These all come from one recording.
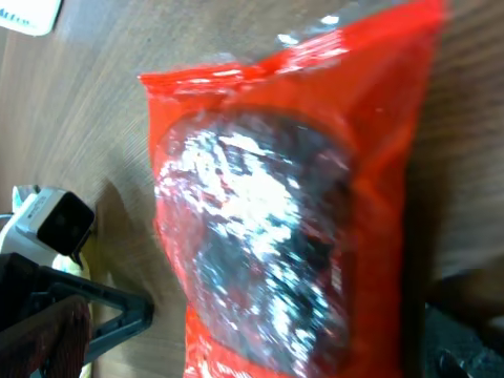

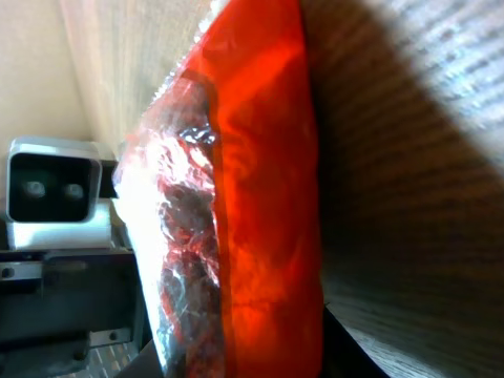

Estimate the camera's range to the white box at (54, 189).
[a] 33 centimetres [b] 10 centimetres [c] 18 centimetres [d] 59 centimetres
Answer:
[c]
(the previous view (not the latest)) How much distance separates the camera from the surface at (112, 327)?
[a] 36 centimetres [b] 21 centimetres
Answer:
[b]
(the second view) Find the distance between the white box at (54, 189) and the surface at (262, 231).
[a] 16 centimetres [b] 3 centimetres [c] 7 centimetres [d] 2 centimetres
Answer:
[a]
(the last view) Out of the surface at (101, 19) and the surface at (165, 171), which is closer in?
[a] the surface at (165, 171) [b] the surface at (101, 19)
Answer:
[a]
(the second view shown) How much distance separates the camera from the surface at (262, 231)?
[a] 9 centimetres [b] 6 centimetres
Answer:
[b]
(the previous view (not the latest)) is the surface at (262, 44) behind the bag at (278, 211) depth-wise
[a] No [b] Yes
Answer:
[b]
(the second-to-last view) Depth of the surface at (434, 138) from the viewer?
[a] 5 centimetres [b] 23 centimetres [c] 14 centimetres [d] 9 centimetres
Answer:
[d]
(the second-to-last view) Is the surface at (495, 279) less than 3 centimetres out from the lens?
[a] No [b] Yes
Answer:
[a]
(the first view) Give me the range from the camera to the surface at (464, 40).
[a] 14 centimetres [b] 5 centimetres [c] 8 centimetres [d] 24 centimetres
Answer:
[c]
